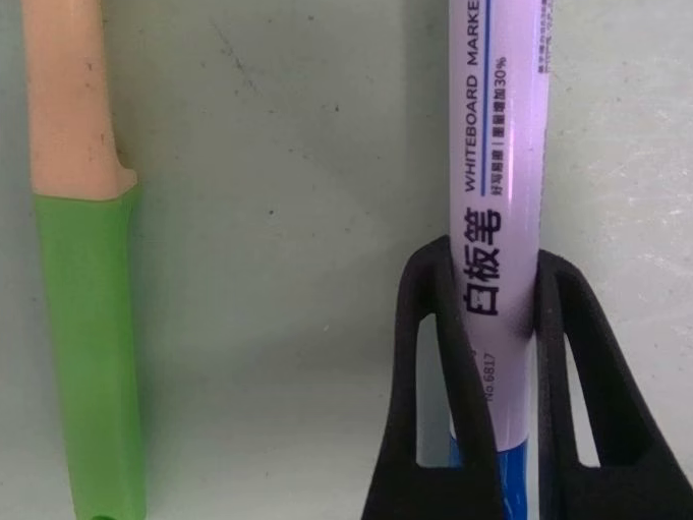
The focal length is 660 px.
Measured from the camera, point x=10, y=454 is fifteen centimetres away.
Point x=467, y=385 has a depth from the camera of nine centimetres.
Of point x=16, y=515 and point x=92, y=324, the shallower in depth is point x=92, y=324.
Measured point to point, point x=467, y=385 and point x=40, y=196 are eight centimetres apart.
Straight-line distance, point x=315, y=78 to point x=10, y=454: ten centimetres.
The distance between the lens and point x=315, y=78 is twelve centimetres.
